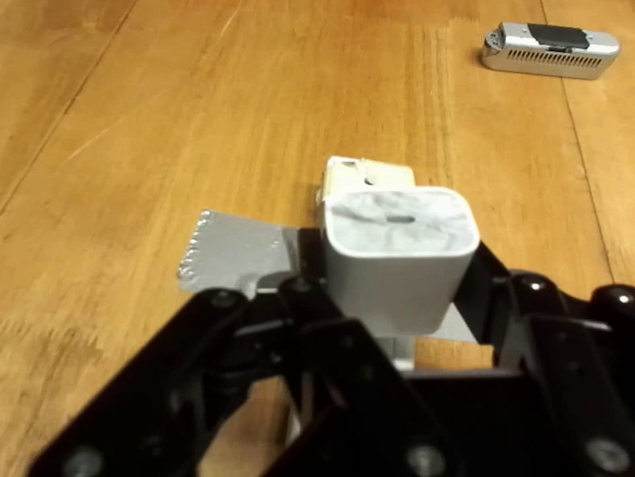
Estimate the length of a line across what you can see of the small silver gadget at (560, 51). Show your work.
True size ≈ 8.8 cm
Edge pixels: (484, 43), (616, 57)
Size in the image = √((616 - 484)² + (57 - 43)²) = 133 px
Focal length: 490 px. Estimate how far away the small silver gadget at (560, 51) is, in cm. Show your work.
Distance = focal length · true size / size in the image = 490 · 8.8 / 133 = 32.4 cm
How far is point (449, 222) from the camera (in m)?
0.14
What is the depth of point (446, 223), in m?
0.14
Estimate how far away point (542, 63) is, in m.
0.33
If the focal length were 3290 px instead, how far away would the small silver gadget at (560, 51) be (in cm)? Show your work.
Distance = focal length · true size / size in the image = 3290 · 8.8 / 133 = 217.7 cm
